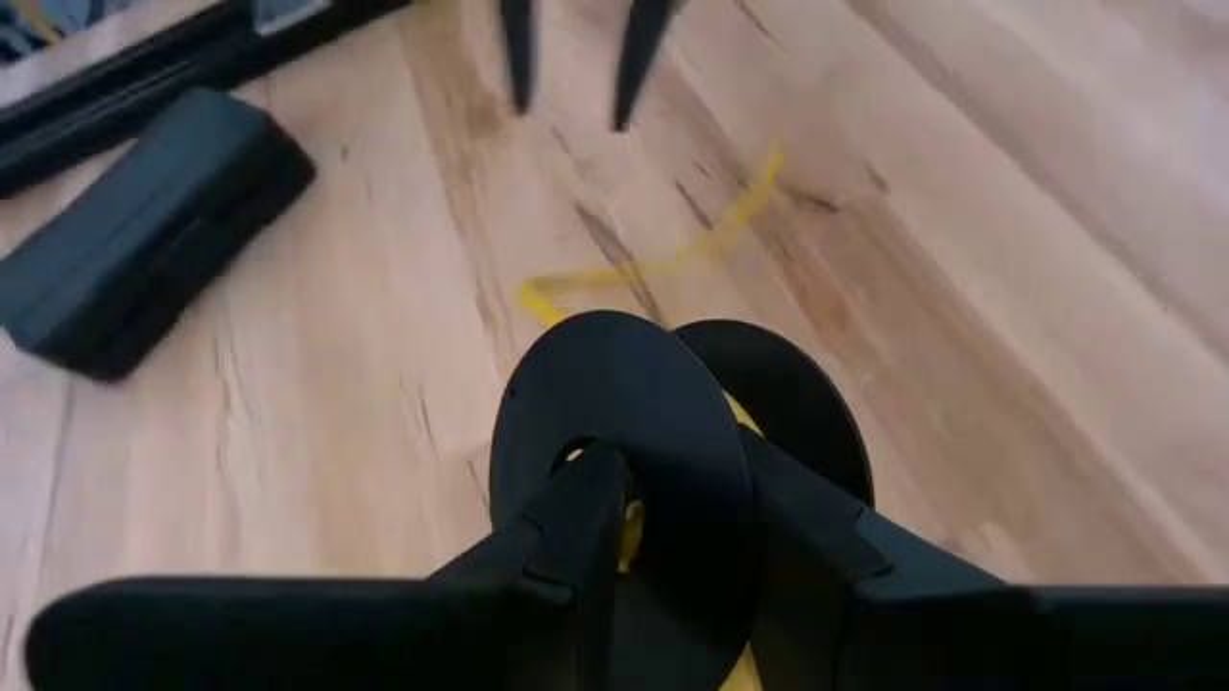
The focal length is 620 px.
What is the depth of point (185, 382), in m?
0.296
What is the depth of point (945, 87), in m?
0.267
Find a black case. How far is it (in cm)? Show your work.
Position in the image: (104, 277)
Opposite edges: (30, 352), (267, 115)
Span in pixels = √((267 − 30)² + (352 − 115)²) = 335 px
Real span ≈ 15.4 cm
Distance from the camera = focal length × real span / span in pixels = 620 × 15.4 / 335 = 28.5 cm
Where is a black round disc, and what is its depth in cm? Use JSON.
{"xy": [771, 375], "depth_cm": 13.1}
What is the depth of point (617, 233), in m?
0.274
